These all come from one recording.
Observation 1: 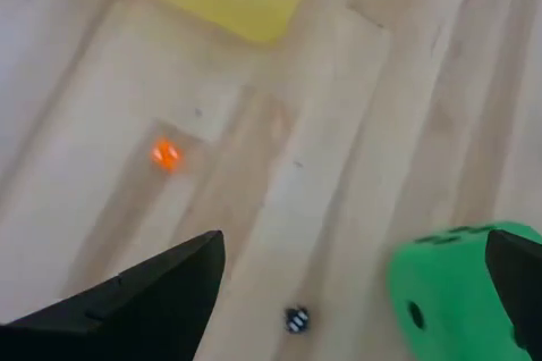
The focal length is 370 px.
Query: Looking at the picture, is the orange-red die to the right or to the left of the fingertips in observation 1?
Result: left
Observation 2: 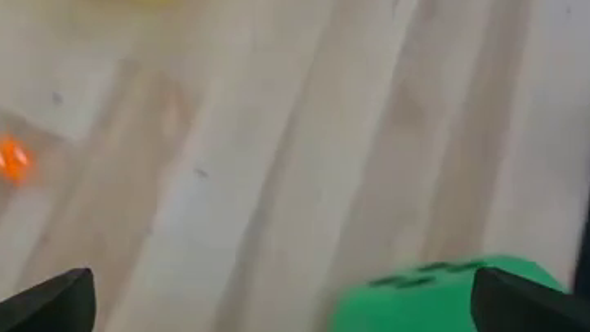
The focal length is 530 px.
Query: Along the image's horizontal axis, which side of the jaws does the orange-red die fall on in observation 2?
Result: left
